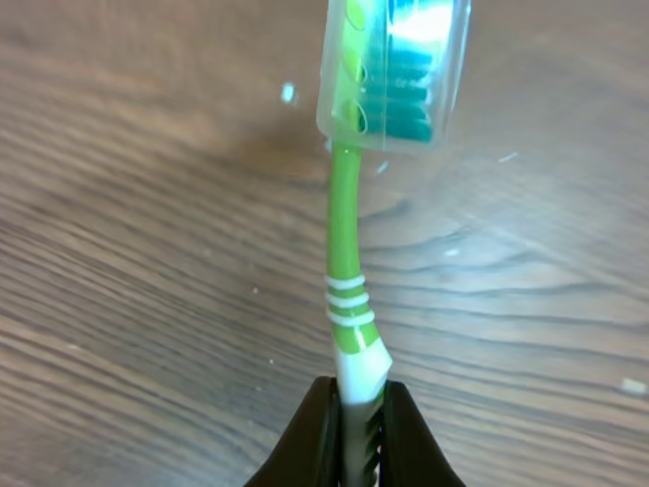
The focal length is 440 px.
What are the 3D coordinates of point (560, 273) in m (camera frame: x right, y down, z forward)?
(0.109, 0.014, 0.196)

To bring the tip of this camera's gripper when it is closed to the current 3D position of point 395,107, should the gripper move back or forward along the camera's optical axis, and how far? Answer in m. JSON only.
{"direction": "back", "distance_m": 0.020}

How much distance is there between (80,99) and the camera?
210mm

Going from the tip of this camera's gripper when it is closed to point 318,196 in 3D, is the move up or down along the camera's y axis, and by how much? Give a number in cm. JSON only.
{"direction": "up", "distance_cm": 5.5}

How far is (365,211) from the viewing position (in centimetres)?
20.1

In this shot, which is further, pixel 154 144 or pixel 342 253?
pixel 154 144

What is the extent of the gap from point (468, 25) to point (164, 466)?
248 millimetres

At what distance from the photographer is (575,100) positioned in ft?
0.64

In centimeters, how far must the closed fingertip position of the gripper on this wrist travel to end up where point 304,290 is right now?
10.9

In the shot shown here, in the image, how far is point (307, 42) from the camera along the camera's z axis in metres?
0.20

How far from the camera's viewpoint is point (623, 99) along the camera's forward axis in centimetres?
19.5

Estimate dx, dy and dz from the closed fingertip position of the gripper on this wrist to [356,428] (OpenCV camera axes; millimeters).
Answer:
(0, -2, -18)

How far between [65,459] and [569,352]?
238mm

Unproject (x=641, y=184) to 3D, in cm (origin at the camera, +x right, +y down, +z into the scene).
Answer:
(14.8, -2.7, 19.4)

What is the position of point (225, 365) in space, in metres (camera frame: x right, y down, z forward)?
(-0.045, 0.056, 0.204)

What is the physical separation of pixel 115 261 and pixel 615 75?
248 mm

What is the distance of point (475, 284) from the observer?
19.8cm

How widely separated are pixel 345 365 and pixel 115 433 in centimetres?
17.4

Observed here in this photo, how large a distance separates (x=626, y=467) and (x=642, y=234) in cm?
10.9

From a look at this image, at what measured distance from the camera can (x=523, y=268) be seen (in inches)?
7.74

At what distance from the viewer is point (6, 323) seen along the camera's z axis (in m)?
0.21

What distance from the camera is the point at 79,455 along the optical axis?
0.682 ft

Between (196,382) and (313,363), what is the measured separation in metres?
0.05

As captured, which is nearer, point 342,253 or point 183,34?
point 342,253

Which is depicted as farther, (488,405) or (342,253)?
(488,405)
